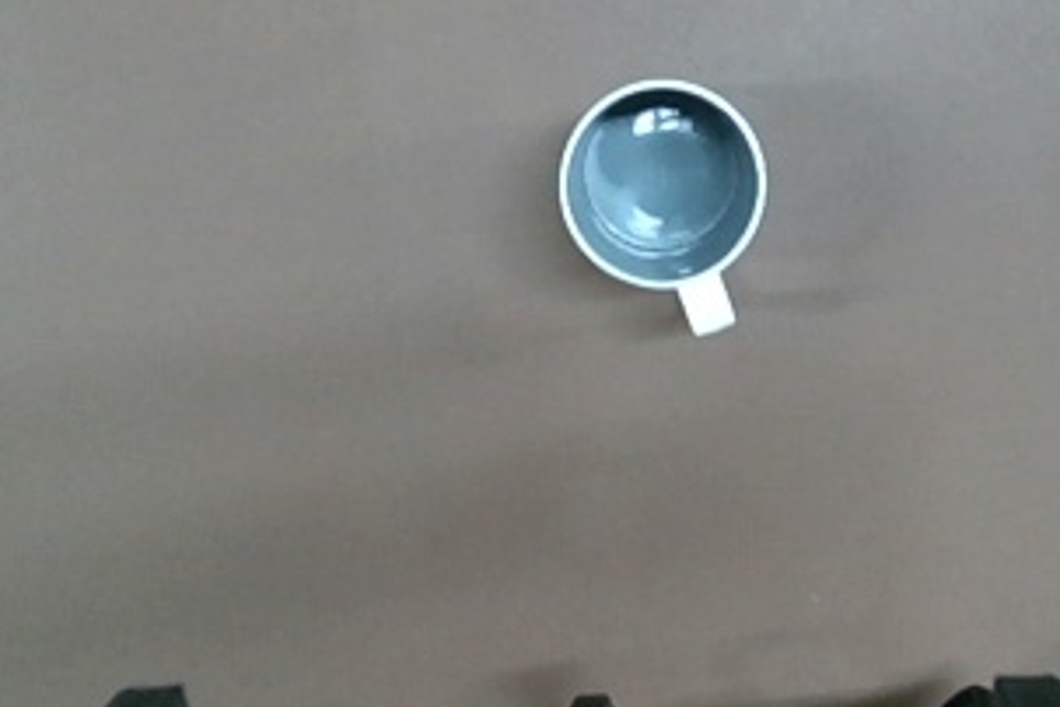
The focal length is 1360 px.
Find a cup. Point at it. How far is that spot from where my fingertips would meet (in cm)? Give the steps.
Where the fingertips would meet: at (594, 705), depth ≈ 16.4 cm
Cup: at (662, 173), depth ≈ 62.1 cm
Ahead = object depth − fingertip depth = 62.1 − 16.4 = 45.7 cm
Right of the fingertips ≈ 0.1 cm
Down from the fingertips ≈ -7.7 cm
Distance = √(ahead² + right² + down²) = √(45.7² + 0.1² + (-7.7)²) = 46.3 cm
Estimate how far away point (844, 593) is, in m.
0.649
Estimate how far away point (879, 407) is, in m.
0.641
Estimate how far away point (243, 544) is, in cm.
64.6
